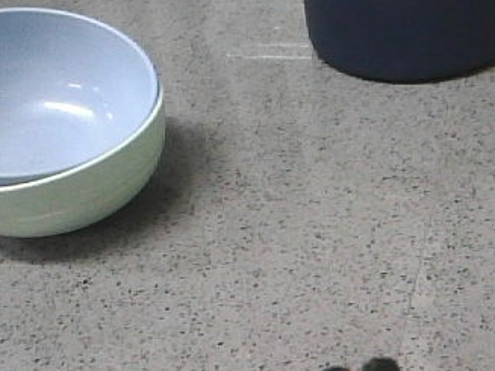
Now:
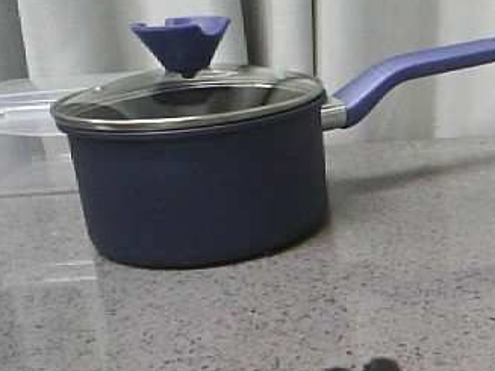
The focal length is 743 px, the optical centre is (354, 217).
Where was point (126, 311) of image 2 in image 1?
[347, 122]
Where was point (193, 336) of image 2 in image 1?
[404, 156]
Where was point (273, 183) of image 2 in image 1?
[479, 11]
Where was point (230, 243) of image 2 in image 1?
[435, 63]
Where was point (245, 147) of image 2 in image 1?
out of view
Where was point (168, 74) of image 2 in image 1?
out of view
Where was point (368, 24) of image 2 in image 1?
out of view
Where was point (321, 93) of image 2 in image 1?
out of view
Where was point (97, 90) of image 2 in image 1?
out of view
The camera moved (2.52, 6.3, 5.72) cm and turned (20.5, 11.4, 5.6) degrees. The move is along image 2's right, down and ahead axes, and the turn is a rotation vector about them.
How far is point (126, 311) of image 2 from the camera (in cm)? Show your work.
In image 1: (347, 122)
Lens distortion: small
Without the rotation = (347, 122) rotated by (-20.5, -11.4, -5.6) degrees = (198, 402)
Disparity in y = 402 - 311 = 91 px
Pixels from centre = 402 - 217 = 185 px
Depth = (focal length · move down - pixels from centre · move ahead) / disparity = (743 · 6.3 - 185 · 5.72) / 91 = (4680.9 - 1058.2) / 91 = 3622.7 / 91 = 39.8 cm
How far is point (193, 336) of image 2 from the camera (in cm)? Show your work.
In image 1: (404, 156)
Lens distortion: small
Without the rotation = (404, 156) rotated by (-20.5, -11.4, -5.6) degrees = (260, 431)
Disparity in y = 431 - 336 = 95 px
Pixels from centre = 431 - 217 = 214 px
Depth = (focal length · move down - pixels from centre · move ahead) / disparity = (743 · 6.3 - 214 · 5.72) / 95 = (4680.9 - 1224.08) / 95 = 3456.82 / 95 = 36.4 cm
